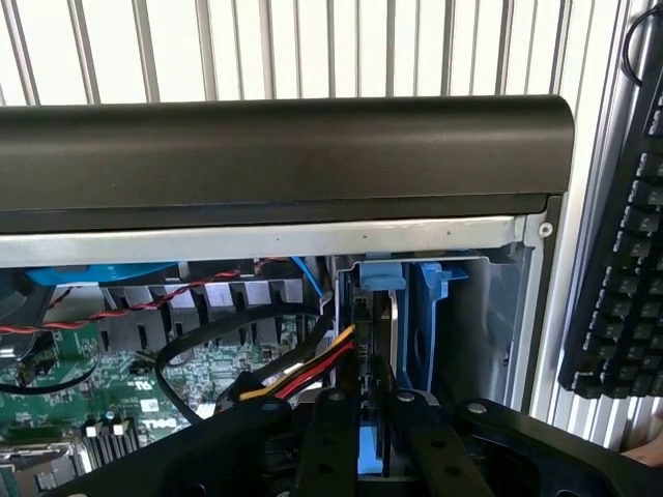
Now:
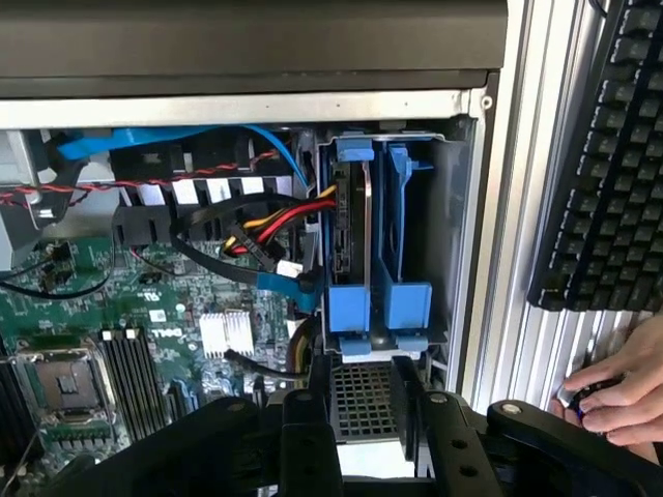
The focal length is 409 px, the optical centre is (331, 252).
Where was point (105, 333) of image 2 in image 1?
[89, 430]
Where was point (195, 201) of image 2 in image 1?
[191, 305]
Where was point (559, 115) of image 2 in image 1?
[590, 185]
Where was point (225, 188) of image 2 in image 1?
[226, 293]
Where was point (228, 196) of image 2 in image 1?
[229, 302]
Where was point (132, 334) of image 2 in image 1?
[119, 430]
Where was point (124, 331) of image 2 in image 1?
[111, 427]
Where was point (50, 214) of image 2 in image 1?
[12, 354]
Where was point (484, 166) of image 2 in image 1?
[540, 299]
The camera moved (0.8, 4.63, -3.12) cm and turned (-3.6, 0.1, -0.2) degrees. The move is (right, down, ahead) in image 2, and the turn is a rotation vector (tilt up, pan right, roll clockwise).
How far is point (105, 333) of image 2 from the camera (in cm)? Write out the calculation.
In image 1: (89, 430)
Lens distortion: small
Without the rotation = (89, 430) rotated by (3.6, -0.1, 0.2) degrees = (93, 400)
Parallax in y = 400 - 333 = 67 px
Pixels from centre = 400 - 252 = 148 px
Depth = (focal length * move down - pixels from centre * move ahead) / parallax = (409 * 4.63 - 148 * (-3.12)) / 67 = (1893.67 - (-461.76)) / 67 = 2355.43 / 67 = 35.2 cm
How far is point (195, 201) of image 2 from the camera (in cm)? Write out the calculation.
In image 1: (191, 305)
Lens distortion: small
Without the rotation = (191, 305) rotated by (3.6, -0.1, 0.2) degrees = (191, 279)
Parallax in y = 279 - 201 = 78 px
Pixels from centre = 279 - 252 = 27 px
Depth = (focal length * move down - pixels from centre * move ahead) / parallax = (409 * 4.63 - 27 * (-3.12)) / 78 = (1893.67 - (-84.24)) / 78 = 1977.91 / 78 = 25.4 cm
